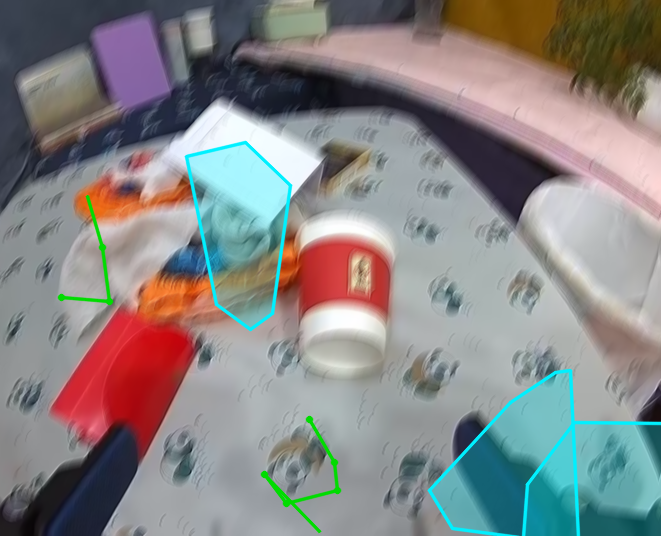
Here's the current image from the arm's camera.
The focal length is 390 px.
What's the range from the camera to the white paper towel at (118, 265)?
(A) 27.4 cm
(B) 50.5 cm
A
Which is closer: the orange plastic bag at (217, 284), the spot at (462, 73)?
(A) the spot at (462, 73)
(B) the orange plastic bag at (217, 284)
B
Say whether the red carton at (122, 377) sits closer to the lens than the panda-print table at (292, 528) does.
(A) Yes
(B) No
B
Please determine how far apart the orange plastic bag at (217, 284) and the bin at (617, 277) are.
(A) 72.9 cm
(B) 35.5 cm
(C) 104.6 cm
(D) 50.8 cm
D
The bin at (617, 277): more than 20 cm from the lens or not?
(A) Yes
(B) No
A
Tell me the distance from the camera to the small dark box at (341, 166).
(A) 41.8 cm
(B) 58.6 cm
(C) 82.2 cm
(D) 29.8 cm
A
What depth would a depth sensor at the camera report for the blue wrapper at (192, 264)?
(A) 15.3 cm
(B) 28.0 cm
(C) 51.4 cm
B
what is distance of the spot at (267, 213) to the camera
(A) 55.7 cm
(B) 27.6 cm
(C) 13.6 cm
B
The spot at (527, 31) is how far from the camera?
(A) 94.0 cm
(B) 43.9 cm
A
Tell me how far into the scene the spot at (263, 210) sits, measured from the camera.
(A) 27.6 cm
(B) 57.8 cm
A
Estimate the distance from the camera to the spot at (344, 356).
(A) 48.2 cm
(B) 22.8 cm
B
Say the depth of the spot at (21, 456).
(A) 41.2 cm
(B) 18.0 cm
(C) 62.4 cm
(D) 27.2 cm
B
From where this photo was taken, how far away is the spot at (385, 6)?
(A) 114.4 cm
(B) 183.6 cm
A
